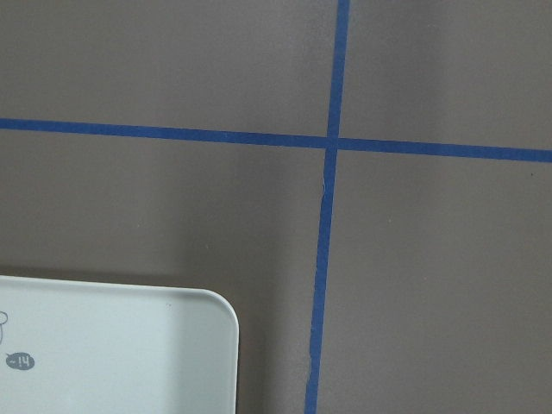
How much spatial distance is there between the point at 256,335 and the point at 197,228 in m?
0.11

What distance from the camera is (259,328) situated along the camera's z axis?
34.8 centimetres

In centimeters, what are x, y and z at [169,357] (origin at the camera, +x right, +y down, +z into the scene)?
(-9.4, 13.5, 35.2)

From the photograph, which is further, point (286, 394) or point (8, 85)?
point (8, 85)

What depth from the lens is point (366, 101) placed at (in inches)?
13.42

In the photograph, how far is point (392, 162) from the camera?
339 mm

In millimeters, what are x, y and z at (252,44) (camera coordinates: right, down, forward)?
(-21, -142, 350)

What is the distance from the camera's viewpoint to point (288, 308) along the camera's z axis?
0.35 metres

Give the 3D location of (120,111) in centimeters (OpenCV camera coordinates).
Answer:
(-14.1, -8.5, 36.1)

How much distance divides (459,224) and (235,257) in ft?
0.63

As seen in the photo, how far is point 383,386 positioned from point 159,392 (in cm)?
19.5

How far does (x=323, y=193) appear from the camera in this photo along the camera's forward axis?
0.34 meters

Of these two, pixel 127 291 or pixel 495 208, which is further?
pixel 127 291

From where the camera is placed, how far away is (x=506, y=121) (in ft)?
1.08

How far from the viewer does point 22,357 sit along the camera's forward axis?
14.35 inches

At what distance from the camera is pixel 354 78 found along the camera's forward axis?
34.2cm

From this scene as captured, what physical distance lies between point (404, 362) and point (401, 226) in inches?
4.55

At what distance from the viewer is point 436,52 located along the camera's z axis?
336 millimetres

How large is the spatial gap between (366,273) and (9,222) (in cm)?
33.0

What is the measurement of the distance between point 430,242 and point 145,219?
250 millimetres

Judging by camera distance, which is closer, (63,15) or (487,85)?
(487,85)
